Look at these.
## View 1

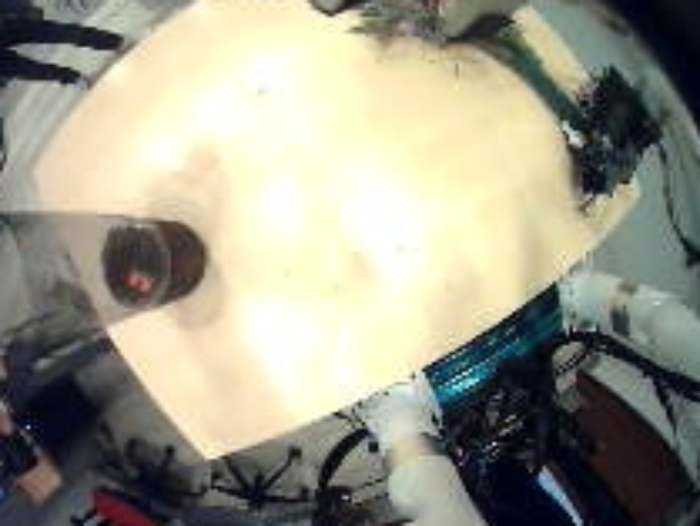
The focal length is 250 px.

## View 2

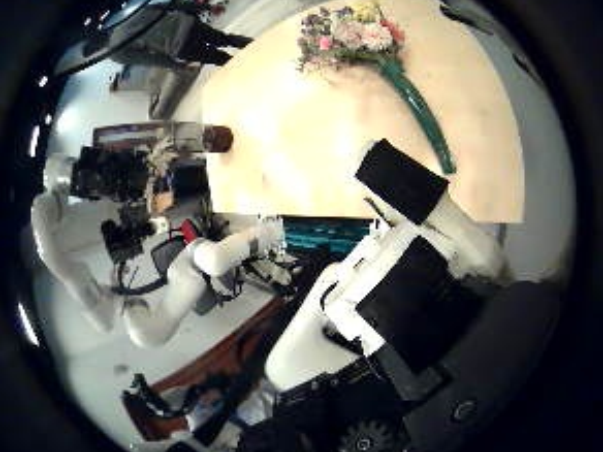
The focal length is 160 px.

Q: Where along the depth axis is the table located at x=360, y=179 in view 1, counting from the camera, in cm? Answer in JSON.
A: {"answer_cm": 34.1}
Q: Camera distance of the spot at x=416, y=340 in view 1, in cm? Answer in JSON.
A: {"answer_cm": 36.4}
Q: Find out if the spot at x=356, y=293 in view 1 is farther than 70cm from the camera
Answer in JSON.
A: {"answer": false}
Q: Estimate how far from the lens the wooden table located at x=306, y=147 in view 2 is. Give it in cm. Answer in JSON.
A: {"answer_cm": 41.2}
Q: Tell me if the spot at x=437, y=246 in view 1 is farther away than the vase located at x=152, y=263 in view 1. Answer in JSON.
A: {"answer": true}
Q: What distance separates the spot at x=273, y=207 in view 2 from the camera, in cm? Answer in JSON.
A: {"answer_cm": 54.4}
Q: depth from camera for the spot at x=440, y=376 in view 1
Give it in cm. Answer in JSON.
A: {"answer_cm": 43.6}
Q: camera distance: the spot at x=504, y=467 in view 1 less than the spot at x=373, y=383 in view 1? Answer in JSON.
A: {"answer": false}
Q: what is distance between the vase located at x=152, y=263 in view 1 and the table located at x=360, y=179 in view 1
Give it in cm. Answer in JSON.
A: {"answer_cm": 27.1}
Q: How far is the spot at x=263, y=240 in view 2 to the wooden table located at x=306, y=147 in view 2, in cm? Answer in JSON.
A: {"answer_cm": 34.9}
